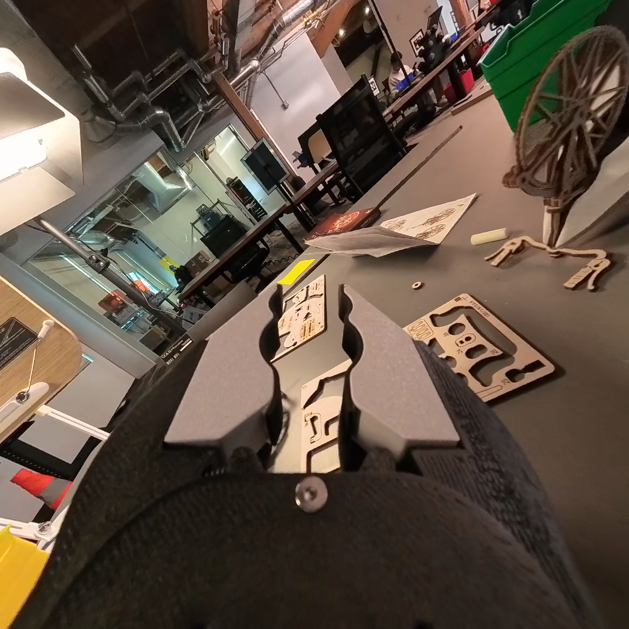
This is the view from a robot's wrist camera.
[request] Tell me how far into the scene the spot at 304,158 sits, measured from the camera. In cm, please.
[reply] 422.1 centimeters
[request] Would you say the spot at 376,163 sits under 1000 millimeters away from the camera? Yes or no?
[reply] no
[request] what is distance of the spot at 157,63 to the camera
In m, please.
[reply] 3.890 meters
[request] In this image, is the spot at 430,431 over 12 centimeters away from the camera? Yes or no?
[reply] no
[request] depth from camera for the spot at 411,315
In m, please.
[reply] 0.236 meters
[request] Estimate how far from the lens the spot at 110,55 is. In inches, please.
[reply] 132.9 inches
